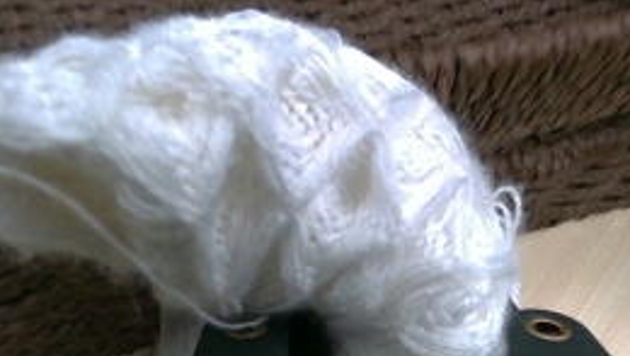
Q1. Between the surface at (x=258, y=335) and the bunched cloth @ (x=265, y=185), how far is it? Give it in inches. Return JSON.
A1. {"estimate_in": 0.9}

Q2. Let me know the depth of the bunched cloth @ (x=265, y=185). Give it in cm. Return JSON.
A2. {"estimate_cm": 6.2}

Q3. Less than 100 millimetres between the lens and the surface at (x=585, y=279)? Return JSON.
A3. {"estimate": false}

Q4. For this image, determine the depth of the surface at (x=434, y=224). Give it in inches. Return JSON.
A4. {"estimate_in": 2.5}

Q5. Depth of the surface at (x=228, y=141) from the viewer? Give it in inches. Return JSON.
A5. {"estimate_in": 2.4}

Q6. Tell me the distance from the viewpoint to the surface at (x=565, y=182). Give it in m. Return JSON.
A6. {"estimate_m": 0.172}

